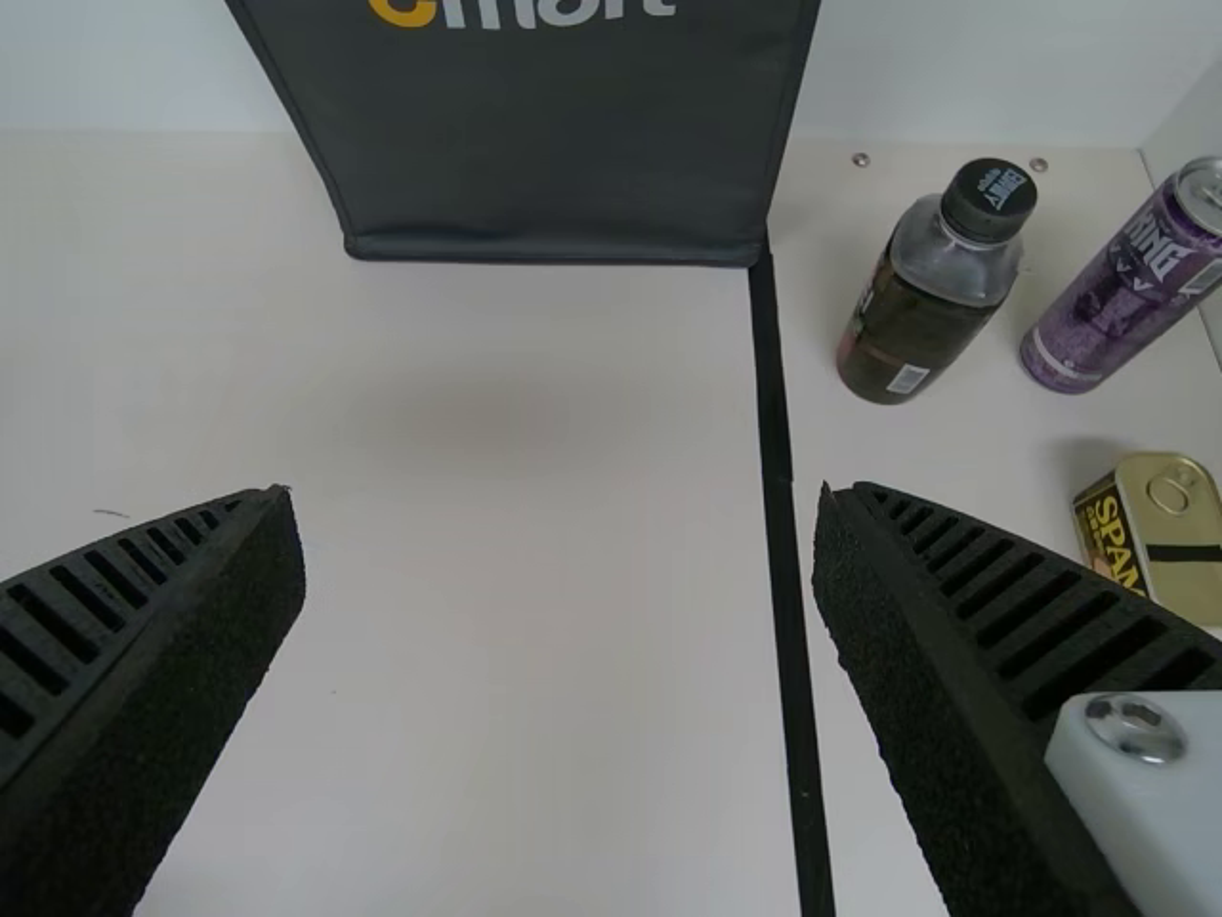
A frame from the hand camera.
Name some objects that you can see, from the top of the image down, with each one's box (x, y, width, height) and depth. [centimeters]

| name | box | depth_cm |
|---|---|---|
| black emart bag | [227, 0, 590, 266] | 44.2 |
| purple drink can | [1020, 159, 202, 235] | 38.7 |
| dark plastic bottle | [838, 159, 199, 246] | 38.0 |
| yellow spam can | [1075, 453, 147, 174] | 41.4 |

